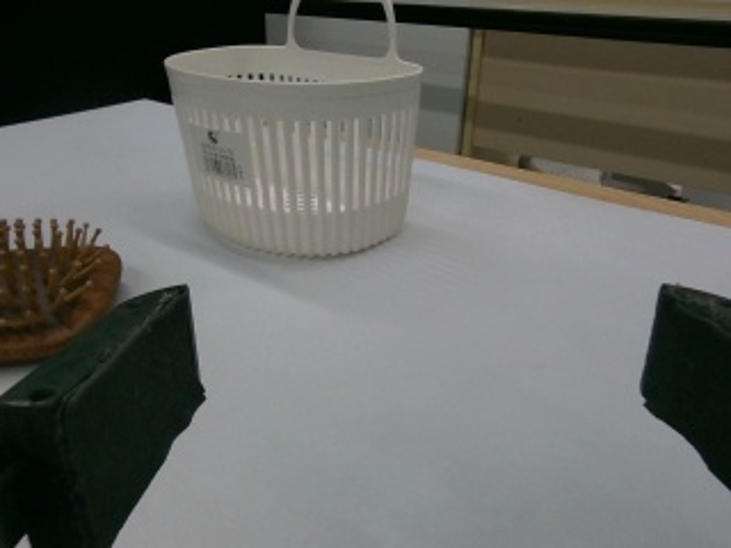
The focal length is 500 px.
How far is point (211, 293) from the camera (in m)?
0.259
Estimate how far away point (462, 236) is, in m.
0.325
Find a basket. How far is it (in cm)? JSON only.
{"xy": [298, 117], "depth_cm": 24.5}
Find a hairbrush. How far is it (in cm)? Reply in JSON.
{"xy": [5, 286], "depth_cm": 21.3}
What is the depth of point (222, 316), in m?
0.242
